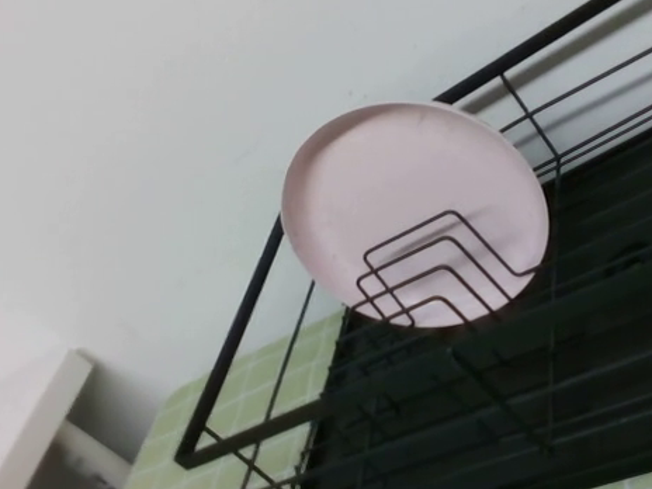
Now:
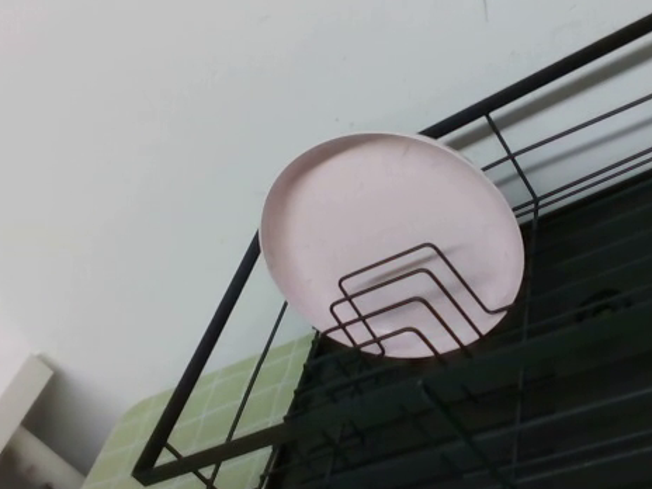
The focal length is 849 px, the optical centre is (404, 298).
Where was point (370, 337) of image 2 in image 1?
[398, 309]
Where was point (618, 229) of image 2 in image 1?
[643, 181]
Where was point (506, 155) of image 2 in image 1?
[524, 114]
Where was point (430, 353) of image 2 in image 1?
[459, 320]
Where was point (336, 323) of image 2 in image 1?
[364, 298]
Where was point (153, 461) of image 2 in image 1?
[194, 445]
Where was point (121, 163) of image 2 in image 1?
[140, 153]
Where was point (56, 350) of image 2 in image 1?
[92, 343]
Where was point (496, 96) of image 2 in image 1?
[509, 55]
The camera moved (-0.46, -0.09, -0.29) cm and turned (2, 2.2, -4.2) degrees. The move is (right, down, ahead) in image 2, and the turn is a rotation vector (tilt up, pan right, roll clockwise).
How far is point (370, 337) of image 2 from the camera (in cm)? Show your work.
In image 1: (398, 309)
Lens distortion: small
Without the rotation = (398, 309) rotated by (-2, -2.2, 4.2) degrees = (363, 337)
Disparity in x = 363 - 370 = -7 px, too small to triangulate
Depth by eye ≈ 64.4 cm
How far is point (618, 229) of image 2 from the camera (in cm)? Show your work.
In image 1: (643, 181)
Lens distortion: small
Without the rotation = (643, 181) rotated by (-2, -2.2, 4.2) degrees = (614, 228)
Disparity in x = 614 - 618 = -4 px, too small to triangulate
Depth by eye ≈ 64.4 cm
